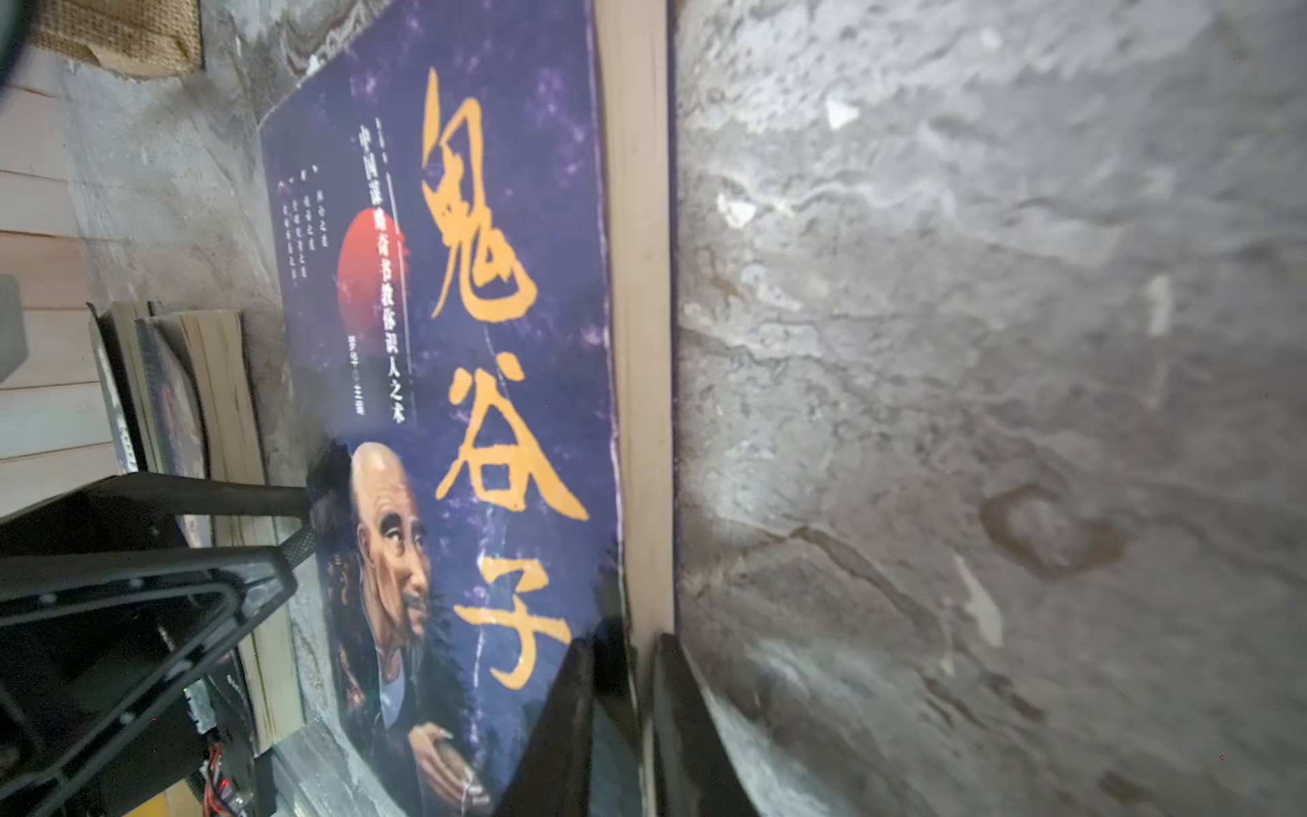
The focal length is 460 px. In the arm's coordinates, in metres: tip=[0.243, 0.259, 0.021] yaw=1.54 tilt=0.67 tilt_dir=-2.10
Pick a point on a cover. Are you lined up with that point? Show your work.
Cover: pixel (433, 146)
Going straight down, the gripper lands at: (634, 660)
Offset right in the picture: about -0.057 m
Offset up in the picture: about 0.103 m
Picture right, in the arm's axes = (cos(yaw), sin(yaw)) = (cos(1.54), sin(1.54)) = (0.031, 1.000)
Picture up, in the arm's axes = (-sin(yaw), cos(yaw)) = (-1.000, 0.031)
Move = offset right * picture right + offset up * picture up = -0.057 * (0.031, 1.000) + 0.103 * (-1.000, 0.031) = (-0.105, -0.054) m
New position = tip + move = (0.243, 0.259) + (-0.105, -0.054) = (0.138, 0.205) m
Distance to move = sqrt((-0.105)^2 + (-0.054)^2) = 0.118 m
Lined up (within 0.02 m)? 0.118 >= 0.02, so no
